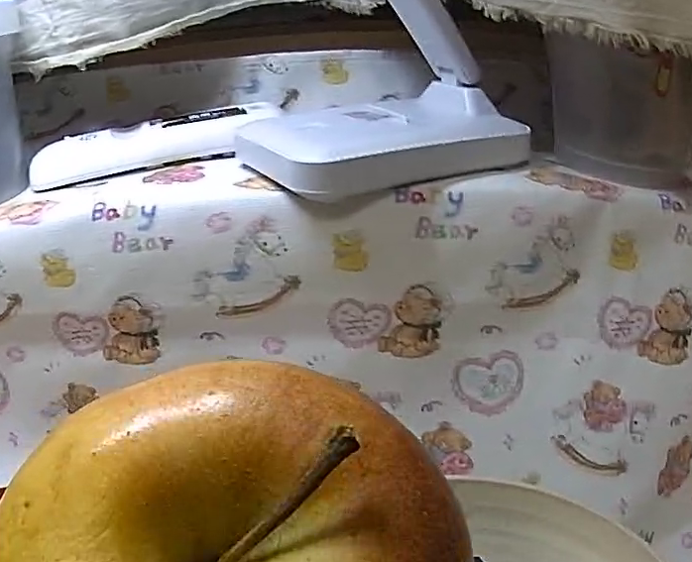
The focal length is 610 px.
Operator: Please compute the straight-line distance between the surface at [522, 473] and the surface at [369, 145]. Spell it out.
Robot: seventeen centimetres
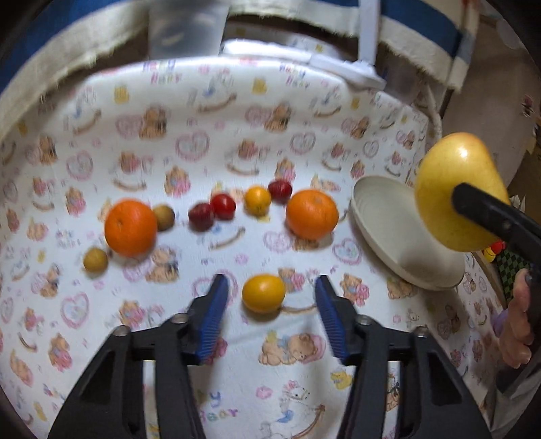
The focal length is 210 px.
Operator: Please compute the straight-line distance between the surface at [109, 186] and the surface at [198, 199]. Spell it out.
Robot: eleven centimetres
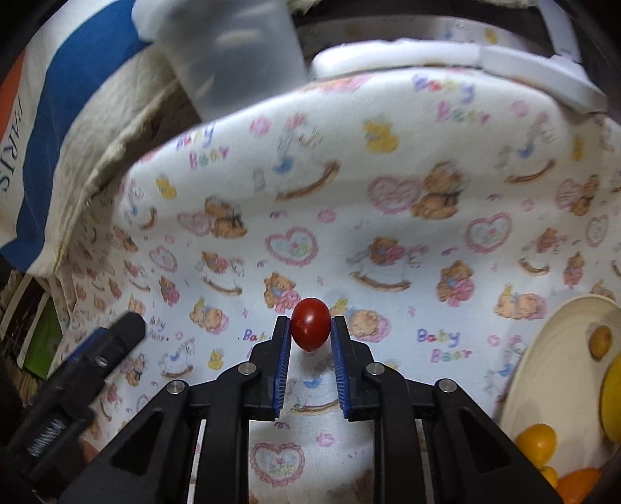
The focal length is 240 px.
Operator: Please compute the straight-line distance between the surface at [376, 302] and the surface at [120, 195]. Spell it out.
Robot: twenty-two centimetres
